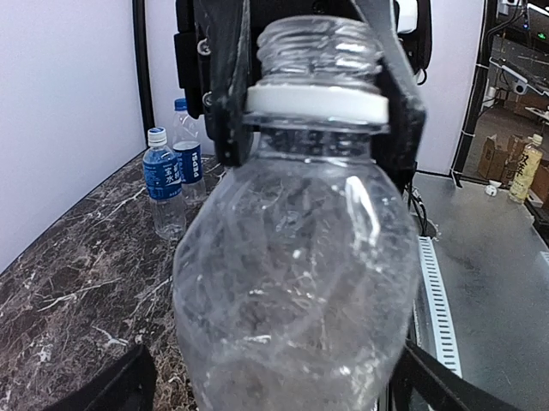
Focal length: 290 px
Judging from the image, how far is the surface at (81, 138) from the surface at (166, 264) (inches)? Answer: about 17.9 in
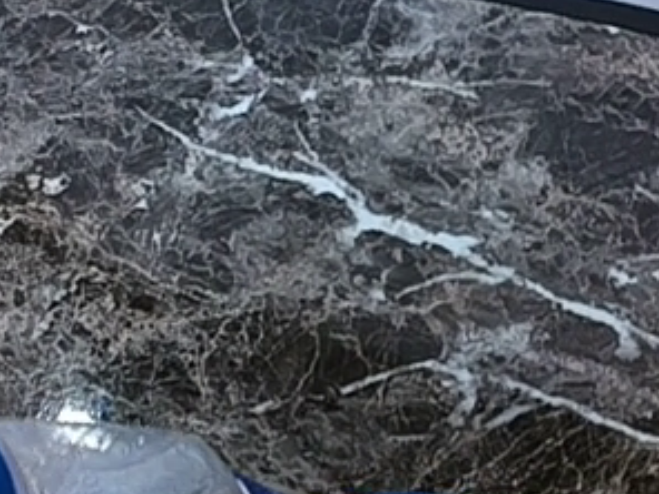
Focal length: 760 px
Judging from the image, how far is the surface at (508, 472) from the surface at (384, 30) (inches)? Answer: about 9.3 in
